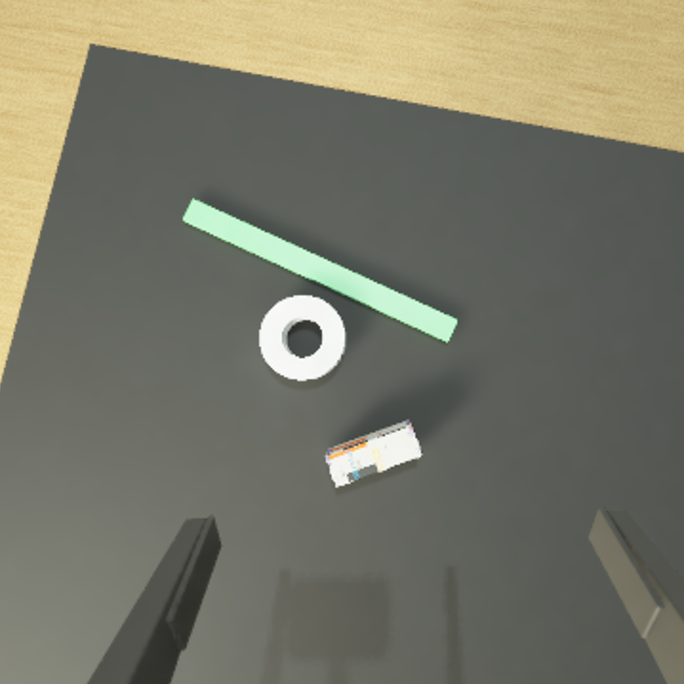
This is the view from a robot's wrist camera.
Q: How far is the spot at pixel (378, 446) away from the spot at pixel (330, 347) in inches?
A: 3.3
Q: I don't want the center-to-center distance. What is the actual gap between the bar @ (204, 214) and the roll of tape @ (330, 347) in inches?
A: 0.5
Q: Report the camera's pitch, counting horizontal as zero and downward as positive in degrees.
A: 84
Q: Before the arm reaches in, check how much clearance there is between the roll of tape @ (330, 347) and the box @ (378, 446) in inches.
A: 2.2
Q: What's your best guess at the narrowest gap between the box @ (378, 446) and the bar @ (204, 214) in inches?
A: 2.8
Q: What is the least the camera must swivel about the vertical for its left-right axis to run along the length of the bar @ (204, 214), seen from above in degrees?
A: 25
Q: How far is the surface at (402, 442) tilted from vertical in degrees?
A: 89
